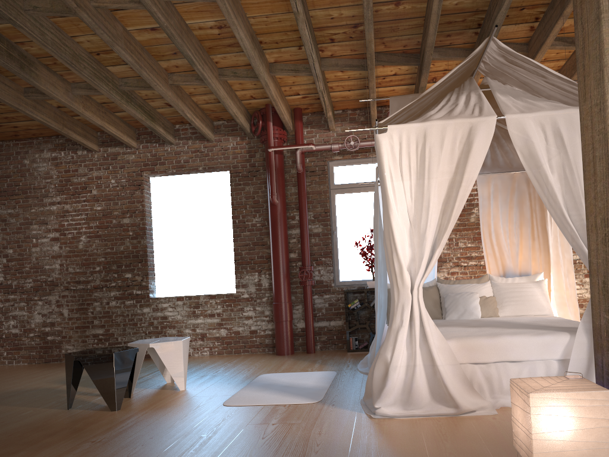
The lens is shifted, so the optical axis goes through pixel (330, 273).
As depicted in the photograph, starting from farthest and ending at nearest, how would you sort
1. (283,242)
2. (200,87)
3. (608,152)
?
(283,242)
(200,87)
(608,152)

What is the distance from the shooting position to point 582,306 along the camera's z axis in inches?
278

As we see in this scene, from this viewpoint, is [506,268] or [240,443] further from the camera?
[506,268]

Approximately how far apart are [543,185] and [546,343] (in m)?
1.15

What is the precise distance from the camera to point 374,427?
3469mm

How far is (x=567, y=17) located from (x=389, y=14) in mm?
1608

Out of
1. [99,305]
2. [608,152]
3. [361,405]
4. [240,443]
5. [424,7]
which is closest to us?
[608,152]

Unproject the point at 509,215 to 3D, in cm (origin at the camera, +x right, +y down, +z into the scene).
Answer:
(203, -66, 593)

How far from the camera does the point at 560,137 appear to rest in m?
3.70

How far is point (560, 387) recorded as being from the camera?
2.16m

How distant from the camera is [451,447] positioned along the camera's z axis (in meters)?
2.98

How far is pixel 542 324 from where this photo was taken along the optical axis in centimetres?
458

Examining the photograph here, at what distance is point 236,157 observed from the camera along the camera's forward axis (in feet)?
24.8

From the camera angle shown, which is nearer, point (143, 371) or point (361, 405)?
point (361, 405)

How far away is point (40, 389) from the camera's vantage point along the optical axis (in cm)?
564

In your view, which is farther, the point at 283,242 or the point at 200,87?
the point at 283,242

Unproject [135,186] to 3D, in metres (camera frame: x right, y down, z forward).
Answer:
(-2.87, -1.28, 7.69)

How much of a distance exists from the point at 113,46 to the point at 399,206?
312 cm

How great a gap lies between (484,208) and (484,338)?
2448 millimetres

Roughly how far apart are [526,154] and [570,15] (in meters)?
2.45

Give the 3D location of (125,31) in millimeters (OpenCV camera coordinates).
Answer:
(-1961, -2304, 4995)

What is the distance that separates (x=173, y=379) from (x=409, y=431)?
3127 millimetres

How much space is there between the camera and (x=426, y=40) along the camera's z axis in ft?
16.8
